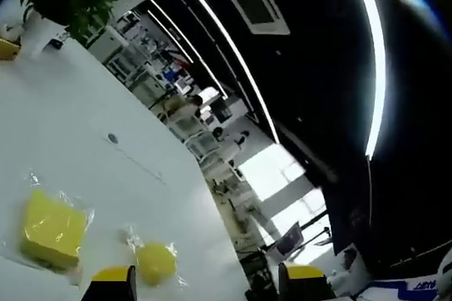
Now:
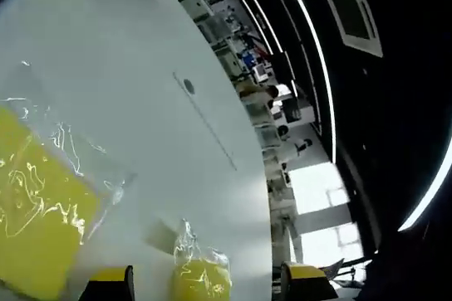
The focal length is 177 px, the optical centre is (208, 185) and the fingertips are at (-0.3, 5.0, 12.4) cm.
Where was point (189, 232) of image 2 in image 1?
[133, 230]
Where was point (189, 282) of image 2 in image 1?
[148, 263]
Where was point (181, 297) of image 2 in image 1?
[145, 273]
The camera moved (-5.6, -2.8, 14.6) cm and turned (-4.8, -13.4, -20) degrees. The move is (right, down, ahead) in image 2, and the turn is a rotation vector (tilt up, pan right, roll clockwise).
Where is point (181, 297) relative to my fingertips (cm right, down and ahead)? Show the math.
Match in image 1: (145, 273)
Lens distortion: too large to triangulate
Depth by eye ≈ 15.5 cm
Right of the camera ≈ -2.8 cm
Down from the camera ≈ 11.7 cm
From the fingertips = (right, down, depth) - fingertips = (-2.8, 11.7, 15.5) - (-0.3, 5.0, 12.4) = (-2.5, 6.7, 3.1) cm
Between the fingers? no
